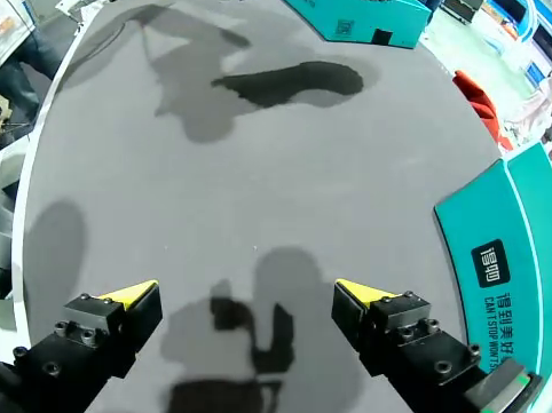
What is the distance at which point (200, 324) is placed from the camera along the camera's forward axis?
0.730 ft

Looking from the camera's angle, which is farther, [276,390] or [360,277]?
[360,277]

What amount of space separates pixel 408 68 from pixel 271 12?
1.194 ft

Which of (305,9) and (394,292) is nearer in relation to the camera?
(394,292)

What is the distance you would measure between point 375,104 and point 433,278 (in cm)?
28.8

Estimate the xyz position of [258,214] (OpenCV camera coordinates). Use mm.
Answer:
(-20, 9, 274)

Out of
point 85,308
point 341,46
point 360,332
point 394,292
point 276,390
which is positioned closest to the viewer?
point 85,308

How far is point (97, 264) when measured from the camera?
227 mm

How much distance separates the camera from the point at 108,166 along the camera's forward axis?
27.5cm

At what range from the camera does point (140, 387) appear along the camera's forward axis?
0.182 m

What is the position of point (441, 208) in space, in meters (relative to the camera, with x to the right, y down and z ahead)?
(0.246, 0.006, 0.299)

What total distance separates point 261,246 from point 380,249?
0.144 m

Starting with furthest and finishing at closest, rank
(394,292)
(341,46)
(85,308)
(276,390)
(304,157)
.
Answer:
(341,46), (304,157), (394,292), (276,390), (85,308)

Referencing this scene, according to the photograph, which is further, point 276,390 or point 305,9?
point 305,9

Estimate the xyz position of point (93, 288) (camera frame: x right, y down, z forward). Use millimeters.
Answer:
(-212, 102, 216)

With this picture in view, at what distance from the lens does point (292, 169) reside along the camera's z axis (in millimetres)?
300

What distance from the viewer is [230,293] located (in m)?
0.239

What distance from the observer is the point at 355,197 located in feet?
0.971

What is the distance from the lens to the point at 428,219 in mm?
297

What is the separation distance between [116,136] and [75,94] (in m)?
0.206

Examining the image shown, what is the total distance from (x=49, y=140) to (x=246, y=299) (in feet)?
1.415

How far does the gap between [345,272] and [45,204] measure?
16.85 inches

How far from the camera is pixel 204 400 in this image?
7.45 inches
